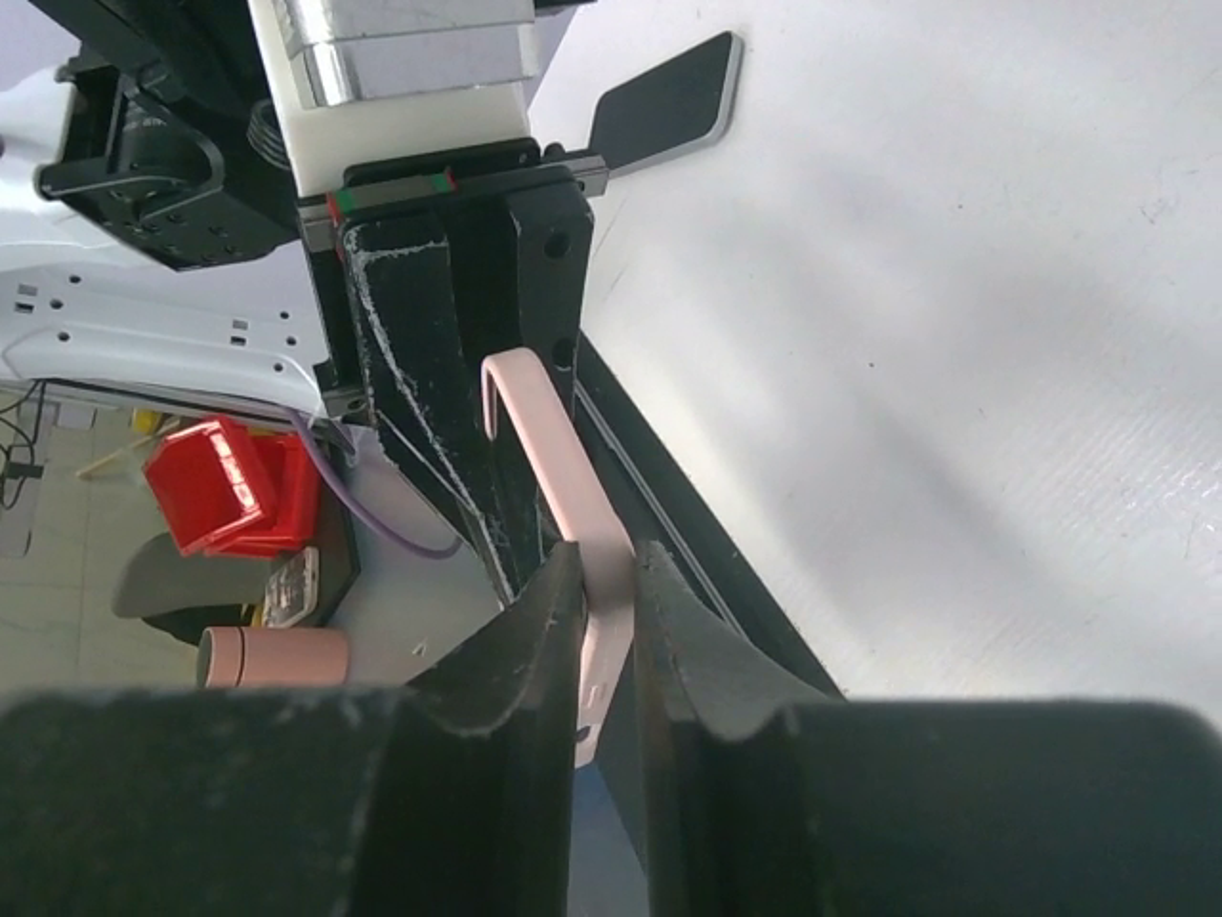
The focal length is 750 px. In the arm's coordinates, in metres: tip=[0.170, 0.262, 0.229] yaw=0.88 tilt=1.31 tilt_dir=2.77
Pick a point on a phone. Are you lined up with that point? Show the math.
Phone: at (669, 113)
Where the gripper would land if lowered vertically: (1040, 616)
Offset right in the image: about -0.179 m
Offset up in the image: about 0.348 m
Image right, in the arm's axes = (cos(yaw), sin(yaw)) = (cos(0.88), sin(0.88)) = (0.637, 0.771)
Image up, in the arm's axes = (-sin(yaw), cos(yaw)) = (-0.771, 0.637)
Move = offset right * image right + offset up * image up = -0.179 * (0.637, 0.771) + 0.348 * (-0.771, 0.637) = (-0.382, 0.084) m
Target = tip + move = (0.170, 0.262) + (-0.382, 0.084) = (-0.212, 0.346) m
Distance to move = sqrt((-0.382)^2 + 0.084^2) = 0.391 m
Lined up (within 0.02 m)? 0.391 >= 0.02, so no
